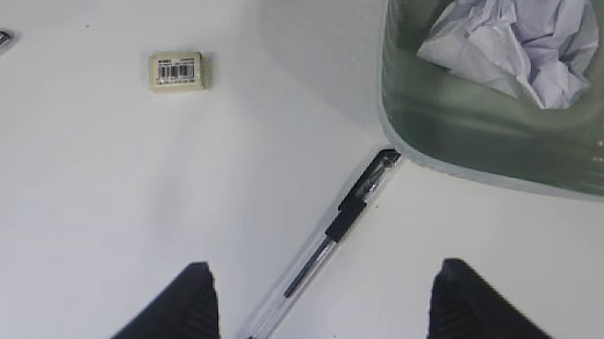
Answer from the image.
With x increasing rightward, is the step dx from the image centre to the yellowish eraser positive? Answer: no
In normalised coordinates running from -1 at the left edge to +1 at the right edge, is the yellowish eraser's horizontal coordinate positive or negative? Answer: negative
